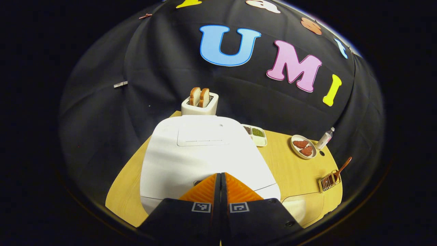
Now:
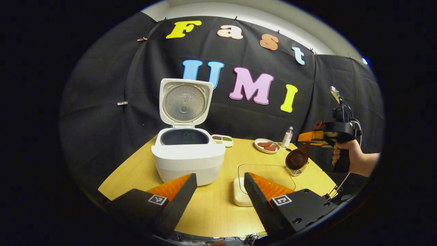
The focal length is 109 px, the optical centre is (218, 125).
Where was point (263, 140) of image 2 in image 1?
[300, 138]
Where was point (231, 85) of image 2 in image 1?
[270, 61]
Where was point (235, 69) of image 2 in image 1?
[277, 42]
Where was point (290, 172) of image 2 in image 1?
[320, 187]
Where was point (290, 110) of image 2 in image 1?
[331, 104]
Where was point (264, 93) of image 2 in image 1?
[310, 78]
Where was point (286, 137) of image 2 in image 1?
[324, 139]
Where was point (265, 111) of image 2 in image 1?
[306, 100]
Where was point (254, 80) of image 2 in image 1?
[300, 61]
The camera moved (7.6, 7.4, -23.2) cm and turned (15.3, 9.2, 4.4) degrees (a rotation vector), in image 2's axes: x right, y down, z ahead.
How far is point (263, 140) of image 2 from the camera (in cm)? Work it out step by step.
In image 1: (300, 138)
Lens distortion: too large to triangulate
Depth ≈ 84.5 cm
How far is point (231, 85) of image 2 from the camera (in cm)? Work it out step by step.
In image 1: (270, 61)
Lens distortion: too large to triangulate
Depth ≈ 80.5 cm
